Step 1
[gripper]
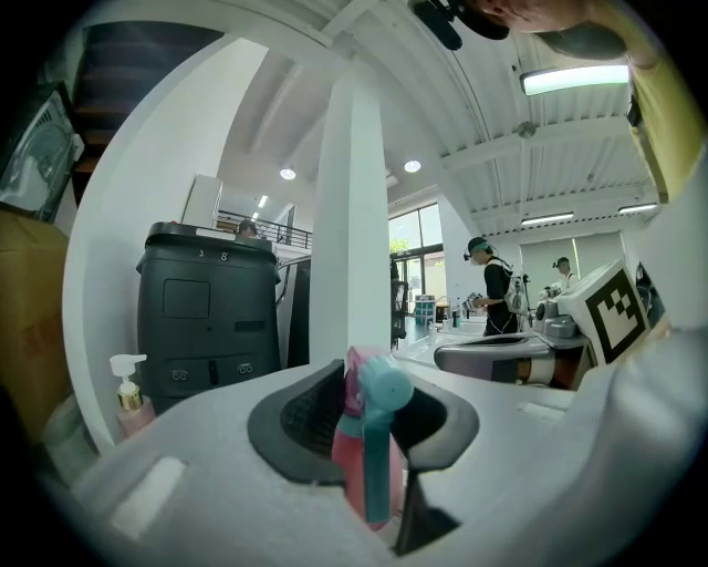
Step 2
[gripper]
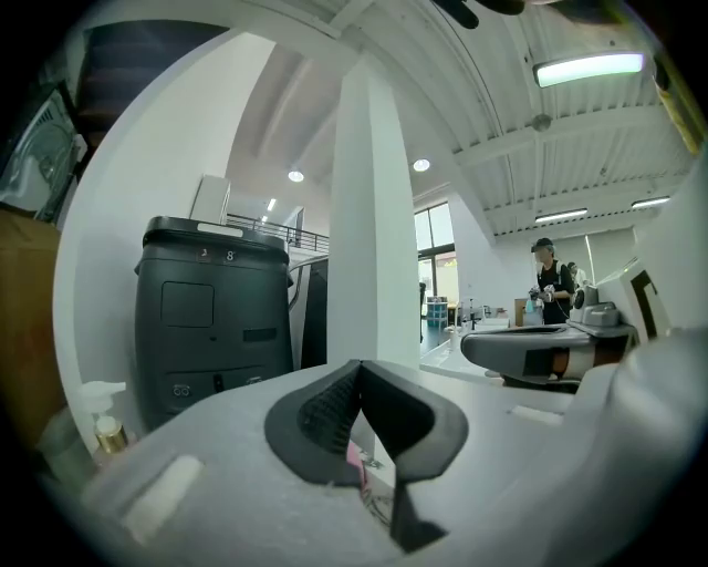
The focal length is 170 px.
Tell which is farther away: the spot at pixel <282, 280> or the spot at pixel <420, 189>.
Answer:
The spot at pixel <420, 189>.
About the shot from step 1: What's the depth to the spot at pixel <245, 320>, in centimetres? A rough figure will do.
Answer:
53 centimeters.
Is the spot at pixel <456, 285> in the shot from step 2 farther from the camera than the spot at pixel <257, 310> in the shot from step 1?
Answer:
Yes.
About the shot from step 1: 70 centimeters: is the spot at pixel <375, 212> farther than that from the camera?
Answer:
No.
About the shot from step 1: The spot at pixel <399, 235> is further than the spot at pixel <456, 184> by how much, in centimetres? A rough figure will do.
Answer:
388 centimeters.
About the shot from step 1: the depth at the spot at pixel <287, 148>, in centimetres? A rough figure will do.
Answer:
371 centimeters.
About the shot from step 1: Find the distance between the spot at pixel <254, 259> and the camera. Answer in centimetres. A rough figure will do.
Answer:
58 centimeters.
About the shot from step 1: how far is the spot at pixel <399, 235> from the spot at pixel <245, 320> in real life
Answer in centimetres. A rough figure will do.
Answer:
610 centimeters.
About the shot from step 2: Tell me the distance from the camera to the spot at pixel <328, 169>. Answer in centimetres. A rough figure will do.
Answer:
450 centimeters.
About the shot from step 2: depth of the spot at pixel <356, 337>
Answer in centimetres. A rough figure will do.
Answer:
43 centimeters.
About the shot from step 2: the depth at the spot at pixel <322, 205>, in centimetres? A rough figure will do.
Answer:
571 centimeters.
